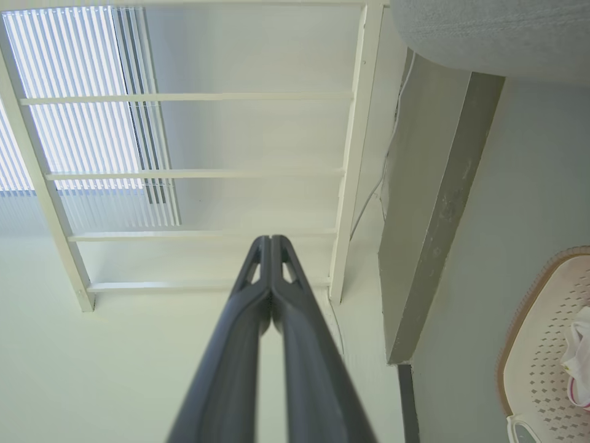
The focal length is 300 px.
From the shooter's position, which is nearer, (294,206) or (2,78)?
(2,78)

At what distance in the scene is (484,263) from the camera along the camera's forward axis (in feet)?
2.219

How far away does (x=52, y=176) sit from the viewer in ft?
2.377

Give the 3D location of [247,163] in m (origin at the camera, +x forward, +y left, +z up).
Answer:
(1.023, 0.164, 0.197)

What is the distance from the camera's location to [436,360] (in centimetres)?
86.3

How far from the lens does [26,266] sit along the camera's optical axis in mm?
947

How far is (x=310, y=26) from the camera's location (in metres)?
0.841

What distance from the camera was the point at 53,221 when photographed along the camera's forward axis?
771 mm

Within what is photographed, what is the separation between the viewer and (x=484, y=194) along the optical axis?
671mm

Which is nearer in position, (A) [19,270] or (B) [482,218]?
(B) [482,218]

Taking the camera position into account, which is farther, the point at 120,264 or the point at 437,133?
the point at 120,264

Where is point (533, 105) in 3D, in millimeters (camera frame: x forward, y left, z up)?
(540, -406, 198)

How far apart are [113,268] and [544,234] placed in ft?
3.725

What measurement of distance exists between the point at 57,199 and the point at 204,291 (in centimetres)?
52.4

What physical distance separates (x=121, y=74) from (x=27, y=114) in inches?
9.92

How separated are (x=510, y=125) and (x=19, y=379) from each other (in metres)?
1.480

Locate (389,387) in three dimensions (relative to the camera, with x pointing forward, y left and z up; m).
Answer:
(0.986, -0.300, -0.531)

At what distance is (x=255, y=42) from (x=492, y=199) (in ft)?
2.356

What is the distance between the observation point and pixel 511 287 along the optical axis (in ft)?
1.987

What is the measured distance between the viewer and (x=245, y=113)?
3.080 ft

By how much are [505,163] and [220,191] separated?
79.3cm
